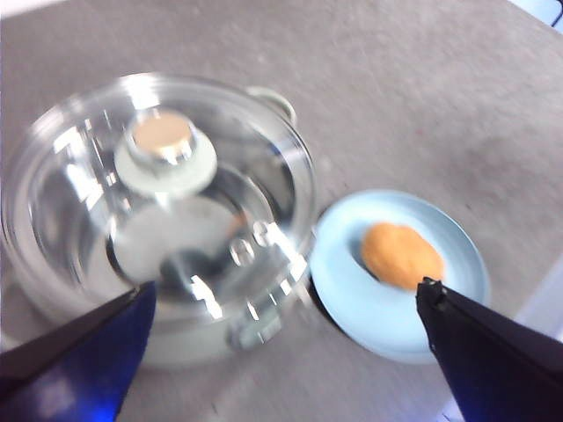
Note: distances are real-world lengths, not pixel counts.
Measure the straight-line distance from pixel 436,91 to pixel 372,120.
0.133m
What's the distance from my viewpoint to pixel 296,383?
0.384m
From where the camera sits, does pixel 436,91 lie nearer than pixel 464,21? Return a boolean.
true
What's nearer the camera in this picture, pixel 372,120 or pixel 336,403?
pixel 336,403
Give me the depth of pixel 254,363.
0.388m
